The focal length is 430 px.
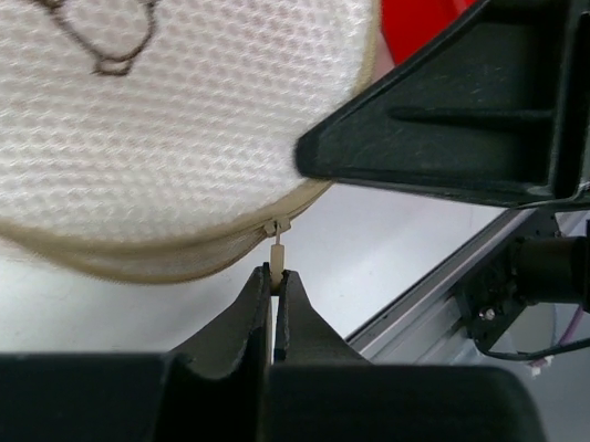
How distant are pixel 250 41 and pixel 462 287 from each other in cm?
31.0

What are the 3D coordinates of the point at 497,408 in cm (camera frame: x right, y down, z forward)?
(1.5, 1.4, 3.1)

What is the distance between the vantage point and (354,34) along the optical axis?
149 mm

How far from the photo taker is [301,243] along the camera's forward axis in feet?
0.966

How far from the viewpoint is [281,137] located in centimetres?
14.6

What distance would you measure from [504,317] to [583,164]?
1.089ft

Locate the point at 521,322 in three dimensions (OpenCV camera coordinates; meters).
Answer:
(0.229, 0.102, 0.433)

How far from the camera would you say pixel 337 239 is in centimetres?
31.2

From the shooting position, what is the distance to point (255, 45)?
136 mm

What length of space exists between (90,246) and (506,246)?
0.390 meters

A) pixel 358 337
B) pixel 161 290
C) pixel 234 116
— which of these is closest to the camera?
pixel 234 116

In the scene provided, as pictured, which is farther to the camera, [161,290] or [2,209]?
[161,290]

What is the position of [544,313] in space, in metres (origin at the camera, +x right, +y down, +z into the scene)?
(0.268, 0.099, 0.460)

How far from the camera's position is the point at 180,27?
12.5 cm

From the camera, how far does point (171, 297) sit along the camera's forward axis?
0.240m

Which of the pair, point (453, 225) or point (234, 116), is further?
point (453, 225)

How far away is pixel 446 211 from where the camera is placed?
39.0cm

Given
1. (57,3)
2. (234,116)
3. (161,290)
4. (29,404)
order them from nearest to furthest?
(29,404)
(57,3)
(234,116)
(161,290)

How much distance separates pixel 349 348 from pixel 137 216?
77mm

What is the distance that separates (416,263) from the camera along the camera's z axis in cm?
35.9

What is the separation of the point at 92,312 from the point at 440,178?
178 millimetres
